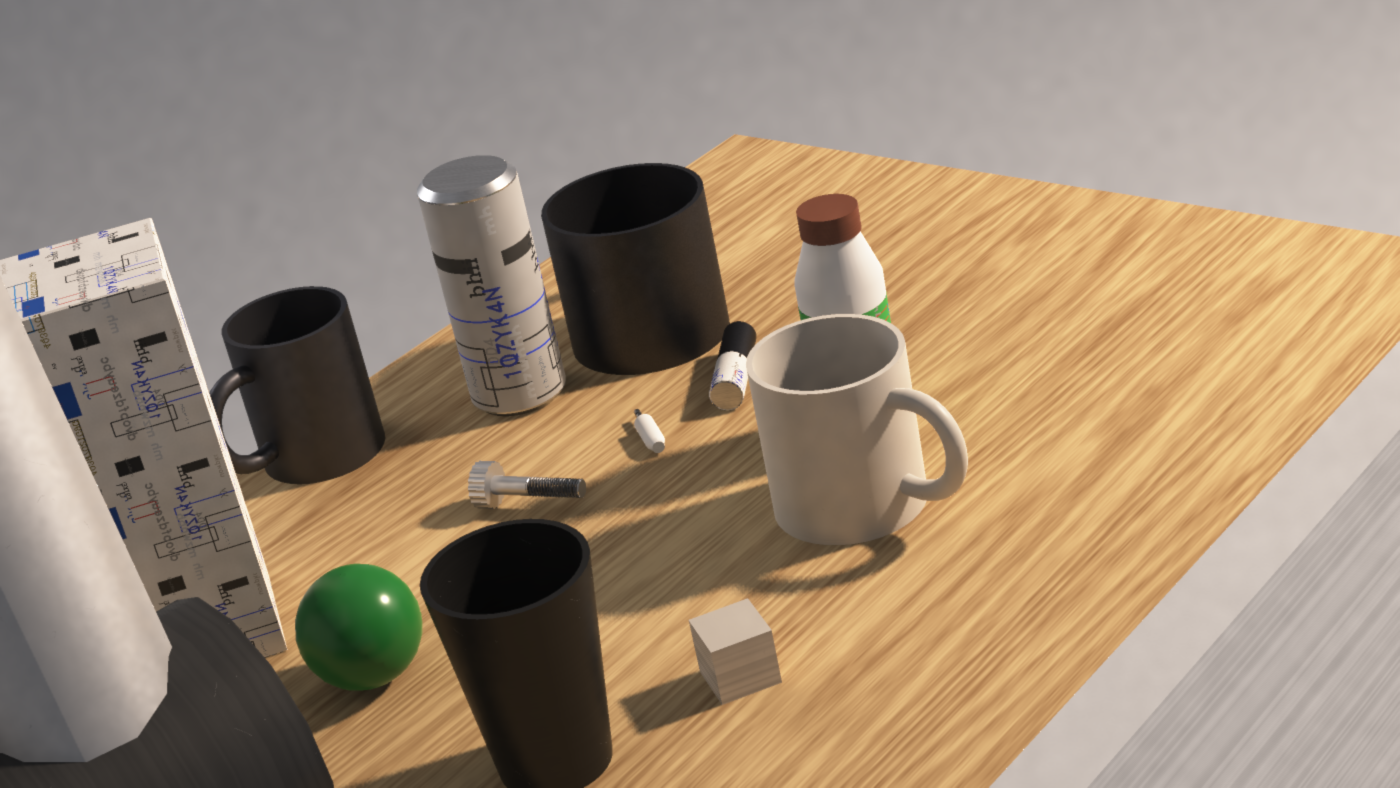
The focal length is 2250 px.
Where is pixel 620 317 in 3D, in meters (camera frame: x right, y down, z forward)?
(-0.043, -0.041, 1.213)

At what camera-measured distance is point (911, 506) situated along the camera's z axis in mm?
1054

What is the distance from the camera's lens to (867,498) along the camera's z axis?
1.038 meters

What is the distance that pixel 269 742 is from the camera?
0.769 m

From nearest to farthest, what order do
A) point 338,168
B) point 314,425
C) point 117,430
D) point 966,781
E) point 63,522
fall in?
point 63,522 < point 966,781 < point 117,430 < point 314,425 < point 338,168

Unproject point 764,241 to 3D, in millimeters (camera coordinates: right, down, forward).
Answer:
(39, -91, 1347)

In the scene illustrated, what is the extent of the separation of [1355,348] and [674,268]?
0.354 metres

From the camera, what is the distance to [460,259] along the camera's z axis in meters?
1.165

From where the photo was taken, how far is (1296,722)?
0.598 metres

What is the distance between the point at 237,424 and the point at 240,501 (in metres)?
1.857

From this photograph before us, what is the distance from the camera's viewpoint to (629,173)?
4.151ft

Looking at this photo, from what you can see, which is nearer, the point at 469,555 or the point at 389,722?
the point at 469,555

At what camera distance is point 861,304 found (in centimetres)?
108.6

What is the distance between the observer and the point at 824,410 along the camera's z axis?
101.4 centimetres

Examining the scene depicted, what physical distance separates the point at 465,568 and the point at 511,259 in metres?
0.282

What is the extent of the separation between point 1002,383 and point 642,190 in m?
0.247

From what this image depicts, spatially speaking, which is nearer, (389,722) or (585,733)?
(585,733)
